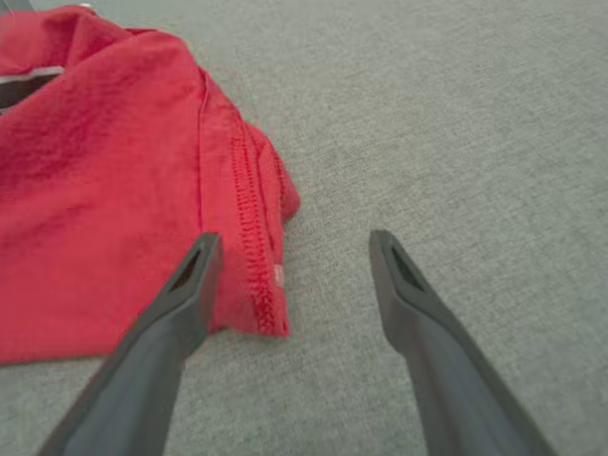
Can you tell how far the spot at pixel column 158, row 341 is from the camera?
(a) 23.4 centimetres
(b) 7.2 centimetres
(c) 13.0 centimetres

b

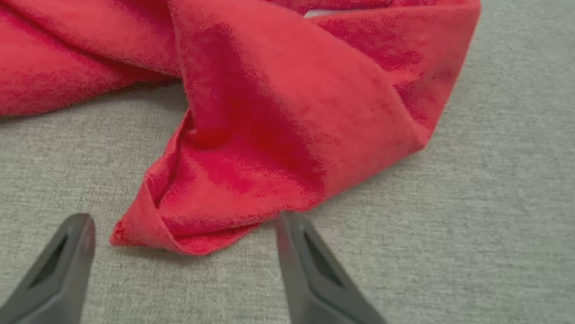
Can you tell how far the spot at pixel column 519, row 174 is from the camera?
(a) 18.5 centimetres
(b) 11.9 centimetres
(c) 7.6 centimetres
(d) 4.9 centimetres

a

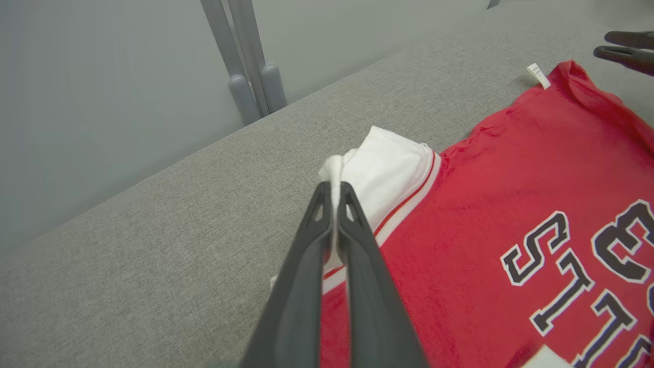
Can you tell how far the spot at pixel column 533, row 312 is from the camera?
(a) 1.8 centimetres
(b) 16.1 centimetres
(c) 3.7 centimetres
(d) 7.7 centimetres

b

